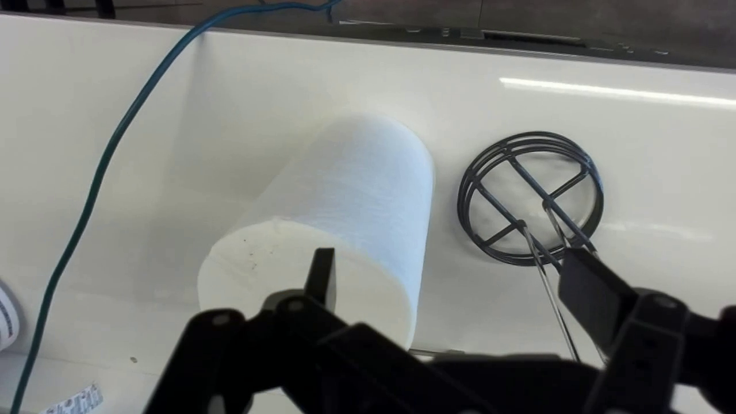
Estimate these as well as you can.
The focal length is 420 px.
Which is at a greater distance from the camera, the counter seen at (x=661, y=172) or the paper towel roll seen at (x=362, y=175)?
The counter.
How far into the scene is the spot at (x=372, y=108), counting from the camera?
49.1cm.
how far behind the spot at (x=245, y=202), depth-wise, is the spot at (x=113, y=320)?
14.1cm.
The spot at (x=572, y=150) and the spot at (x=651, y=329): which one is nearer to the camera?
The spot at (x=651, y=329).
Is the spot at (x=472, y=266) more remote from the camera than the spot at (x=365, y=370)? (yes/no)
Yes.
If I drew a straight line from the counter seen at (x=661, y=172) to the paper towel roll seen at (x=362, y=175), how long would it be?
36.8cm.
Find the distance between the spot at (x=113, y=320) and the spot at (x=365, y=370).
77.7cm.
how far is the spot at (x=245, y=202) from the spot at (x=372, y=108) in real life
21.7cm.
